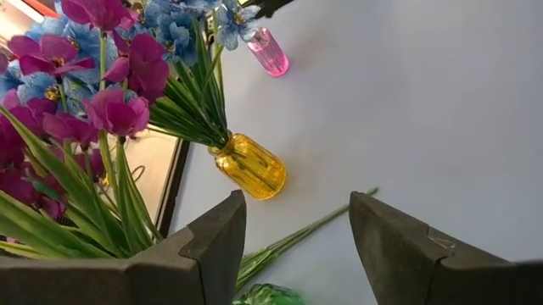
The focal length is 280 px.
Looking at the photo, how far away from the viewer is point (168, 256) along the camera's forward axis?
0.192 feet

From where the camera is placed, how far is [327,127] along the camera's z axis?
38.8 cm

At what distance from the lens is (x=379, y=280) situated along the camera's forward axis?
0.270ft

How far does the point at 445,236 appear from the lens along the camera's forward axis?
0.07 m

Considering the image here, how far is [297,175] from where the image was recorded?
0.38 m

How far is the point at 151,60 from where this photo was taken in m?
0.14

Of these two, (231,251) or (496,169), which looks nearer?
(231,251)

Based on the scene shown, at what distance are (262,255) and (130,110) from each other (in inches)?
10.35

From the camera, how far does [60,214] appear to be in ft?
0.50

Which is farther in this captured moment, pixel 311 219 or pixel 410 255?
pixel 311 219

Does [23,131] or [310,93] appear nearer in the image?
[23,131]

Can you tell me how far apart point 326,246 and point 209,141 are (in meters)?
0.17

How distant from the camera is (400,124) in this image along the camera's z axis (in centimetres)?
33.2

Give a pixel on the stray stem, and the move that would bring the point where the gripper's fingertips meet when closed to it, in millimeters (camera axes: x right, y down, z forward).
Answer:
[310, 230], offset (32, 70, 214)

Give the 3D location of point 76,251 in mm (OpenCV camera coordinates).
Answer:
(-109, 53, 150)

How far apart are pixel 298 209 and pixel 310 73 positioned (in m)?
0.24

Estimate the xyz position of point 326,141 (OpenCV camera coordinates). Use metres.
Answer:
(0.072, -0.018, 0.377)
